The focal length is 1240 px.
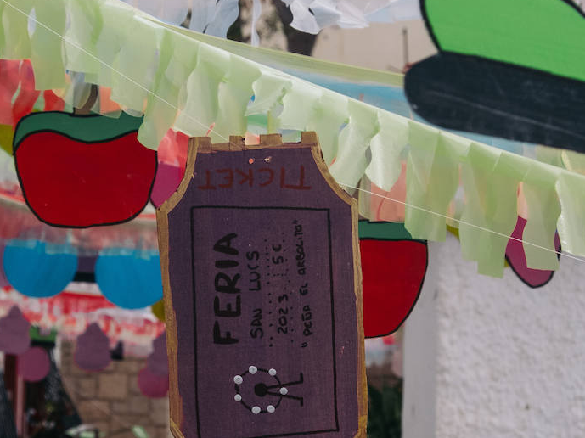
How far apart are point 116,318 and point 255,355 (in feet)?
33.2

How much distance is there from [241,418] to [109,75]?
0.68 m

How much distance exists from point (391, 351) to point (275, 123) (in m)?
8.23

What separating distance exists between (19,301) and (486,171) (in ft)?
31.7

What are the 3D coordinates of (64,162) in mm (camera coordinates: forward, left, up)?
(2900, 535, 132)

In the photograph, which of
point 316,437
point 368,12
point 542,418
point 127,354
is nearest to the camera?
point 316,437

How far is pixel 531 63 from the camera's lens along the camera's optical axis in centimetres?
151

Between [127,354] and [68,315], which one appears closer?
[68,315]

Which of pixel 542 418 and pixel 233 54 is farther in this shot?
pixel 542 418

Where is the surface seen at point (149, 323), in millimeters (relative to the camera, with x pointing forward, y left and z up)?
(10932, 1265, -929)

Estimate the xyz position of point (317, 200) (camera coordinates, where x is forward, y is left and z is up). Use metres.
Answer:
(2.27, -0.04, 0.03)

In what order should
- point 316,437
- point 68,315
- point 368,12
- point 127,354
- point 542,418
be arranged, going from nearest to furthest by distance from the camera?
point 316,437, point 368,12, point 542,418, point 68,315, point 127,354

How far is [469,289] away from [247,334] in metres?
3.10

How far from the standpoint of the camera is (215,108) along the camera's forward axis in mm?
2298

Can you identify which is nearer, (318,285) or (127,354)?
(318,285)

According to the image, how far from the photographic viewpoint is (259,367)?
221cm

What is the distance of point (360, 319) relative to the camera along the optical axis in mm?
2247

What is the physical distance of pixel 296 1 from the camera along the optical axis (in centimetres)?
273

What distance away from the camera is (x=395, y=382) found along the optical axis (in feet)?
31.6

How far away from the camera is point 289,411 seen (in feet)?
7.25

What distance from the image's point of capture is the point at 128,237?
579cm

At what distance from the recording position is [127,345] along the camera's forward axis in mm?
16542

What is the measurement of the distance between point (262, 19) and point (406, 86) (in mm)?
13371
